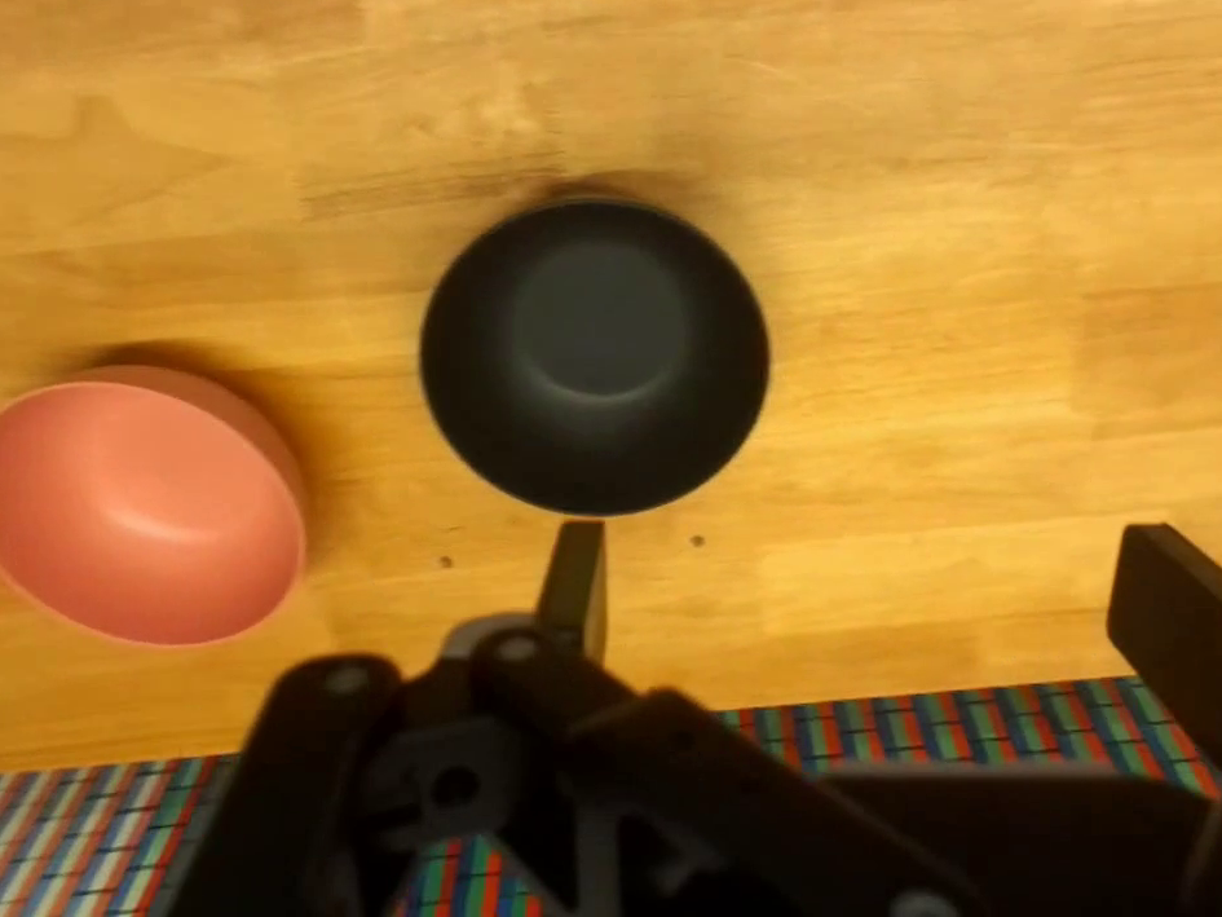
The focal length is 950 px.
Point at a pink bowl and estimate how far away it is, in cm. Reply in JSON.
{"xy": [135, 488], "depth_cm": 55.9}
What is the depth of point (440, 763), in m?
0.11
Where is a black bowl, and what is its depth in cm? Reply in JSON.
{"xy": [594, 352], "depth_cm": 53.2}
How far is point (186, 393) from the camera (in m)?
0.48
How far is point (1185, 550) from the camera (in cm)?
14.4
